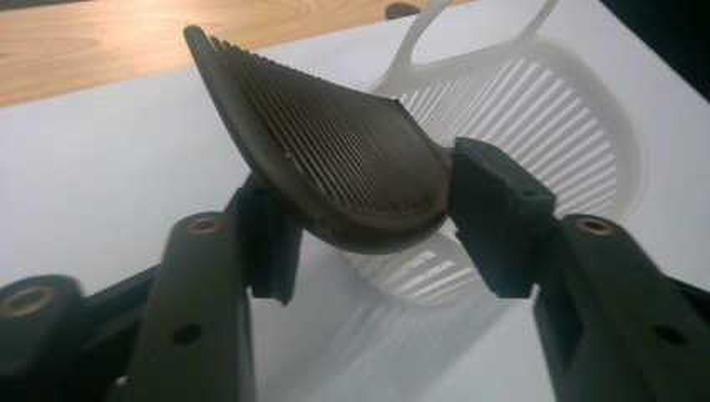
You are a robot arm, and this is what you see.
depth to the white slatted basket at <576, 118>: 7 in
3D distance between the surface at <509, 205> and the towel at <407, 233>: Not visible
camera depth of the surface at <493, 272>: 3 in
